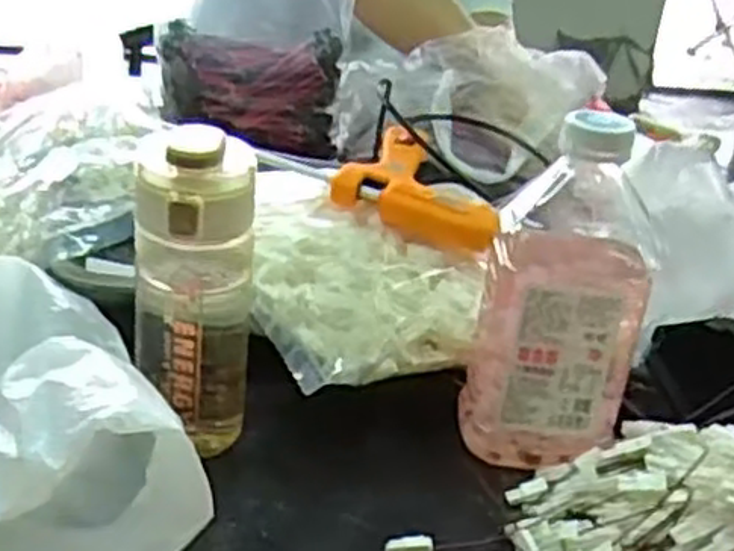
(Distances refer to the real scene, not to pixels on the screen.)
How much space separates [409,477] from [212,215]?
8.23 inches

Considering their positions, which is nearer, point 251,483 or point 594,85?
point 251,483

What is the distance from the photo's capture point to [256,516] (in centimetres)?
57.1

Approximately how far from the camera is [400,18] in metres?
0.96

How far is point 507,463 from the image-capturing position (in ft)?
2.08

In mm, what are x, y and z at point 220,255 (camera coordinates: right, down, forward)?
(-83, -12, 553)

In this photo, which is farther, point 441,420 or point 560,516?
point 441,420

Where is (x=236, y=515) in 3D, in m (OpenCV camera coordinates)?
(-0.076, 0.140, 0.569)

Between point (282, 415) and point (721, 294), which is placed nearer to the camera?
point (282, 415)

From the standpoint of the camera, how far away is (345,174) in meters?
0.70

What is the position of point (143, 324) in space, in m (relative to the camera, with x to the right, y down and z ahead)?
(-0.133, 0.029, 0.576)

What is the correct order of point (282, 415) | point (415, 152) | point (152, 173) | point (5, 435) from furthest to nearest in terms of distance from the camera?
point (415, 152), point (282, 415), point (152, 173), point (5, 435)

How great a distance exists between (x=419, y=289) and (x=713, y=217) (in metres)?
0.26

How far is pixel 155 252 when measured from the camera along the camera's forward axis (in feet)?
1.78

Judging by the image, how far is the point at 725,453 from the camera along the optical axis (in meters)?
0.47

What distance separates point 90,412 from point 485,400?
0.861 feet

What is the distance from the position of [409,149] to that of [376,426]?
215mm

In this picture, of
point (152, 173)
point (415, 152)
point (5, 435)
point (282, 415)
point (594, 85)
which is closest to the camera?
point (5, 435)

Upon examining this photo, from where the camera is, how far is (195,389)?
0.57 m

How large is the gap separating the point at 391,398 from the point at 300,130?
1.127 feet

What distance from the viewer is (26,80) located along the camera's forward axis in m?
0.94

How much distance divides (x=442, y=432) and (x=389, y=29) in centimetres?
47.1

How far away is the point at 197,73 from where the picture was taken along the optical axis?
0.89 metres
